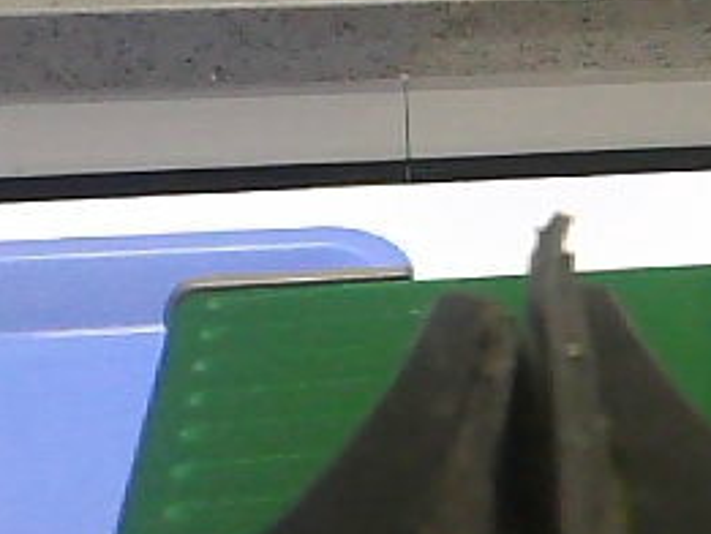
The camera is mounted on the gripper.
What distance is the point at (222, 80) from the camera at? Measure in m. approximately 0.603m
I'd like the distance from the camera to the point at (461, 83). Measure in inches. approximately 23.7in
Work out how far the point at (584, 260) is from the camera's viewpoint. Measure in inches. approximately 22.4in
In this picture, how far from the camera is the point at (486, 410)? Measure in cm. approximately 9.7cm
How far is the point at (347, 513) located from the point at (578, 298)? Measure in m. approximately 0.038m
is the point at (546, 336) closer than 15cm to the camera yes
